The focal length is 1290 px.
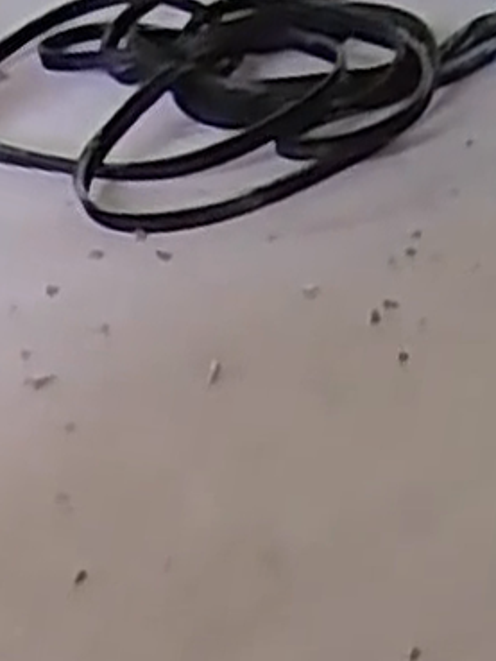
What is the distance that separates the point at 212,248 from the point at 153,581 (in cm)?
40.6

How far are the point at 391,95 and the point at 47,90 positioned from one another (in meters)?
0.411

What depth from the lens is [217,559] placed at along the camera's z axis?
2.338 feet

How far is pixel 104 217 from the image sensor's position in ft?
3.606

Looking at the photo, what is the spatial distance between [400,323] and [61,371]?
0.236 metres

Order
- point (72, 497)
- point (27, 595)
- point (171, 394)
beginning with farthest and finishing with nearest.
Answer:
point (171, 394) → point (72, 497) → point (27, 595)

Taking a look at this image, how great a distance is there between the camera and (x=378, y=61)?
1.280m

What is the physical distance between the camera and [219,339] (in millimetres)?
920

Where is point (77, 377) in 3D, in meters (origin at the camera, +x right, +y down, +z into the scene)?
(-0.116, 0.033, 0.894)

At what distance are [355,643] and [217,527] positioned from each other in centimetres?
13.3

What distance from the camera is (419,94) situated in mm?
1148

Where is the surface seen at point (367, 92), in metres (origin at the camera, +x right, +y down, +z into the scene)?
(0.109, -0.214, 1.194)

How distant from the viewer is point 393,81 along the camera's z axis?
1.199m

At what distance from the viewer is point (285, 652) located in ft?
2.063

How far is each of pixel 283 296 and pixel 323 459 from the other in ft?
0.657

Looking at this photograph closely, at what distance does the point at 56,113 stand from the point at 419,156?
43.0 cm

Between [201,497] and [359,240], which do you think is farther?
[359,240]

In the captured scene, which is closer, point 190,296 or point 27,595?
point 27,595

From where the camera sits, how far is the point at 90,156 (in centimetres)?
116.1

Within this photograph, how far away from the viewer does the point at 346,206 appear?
3.549 ft

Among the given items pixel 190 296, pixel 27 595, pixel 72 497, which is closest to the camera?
pixel 27 595

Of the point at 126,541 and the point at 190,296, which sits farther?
the point at 190,296

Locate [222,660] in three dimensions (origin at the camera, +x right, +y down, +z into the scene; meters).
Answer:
(-0.013, 0.164, 0.634)
